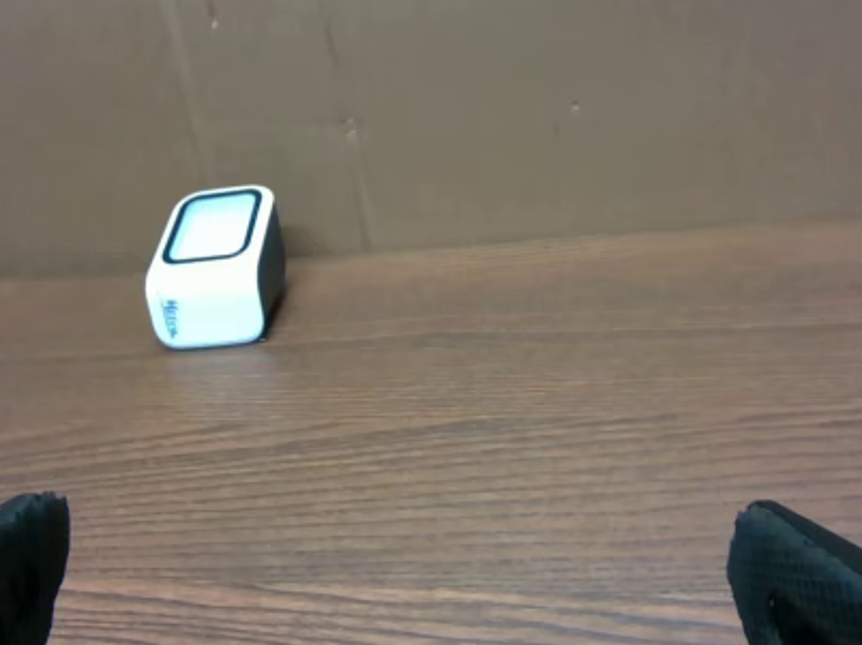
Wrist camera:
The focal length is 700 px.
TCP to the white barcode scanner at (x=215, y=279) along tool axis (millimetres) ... 389
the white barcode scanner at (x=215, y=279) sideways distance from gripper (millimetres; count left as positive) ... +139
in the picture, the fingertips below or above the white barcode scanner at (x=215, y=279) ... below
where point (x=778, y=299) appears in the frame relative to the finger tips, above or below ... above
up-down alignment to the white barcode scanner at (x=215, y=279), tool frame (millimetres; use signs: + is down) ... +141
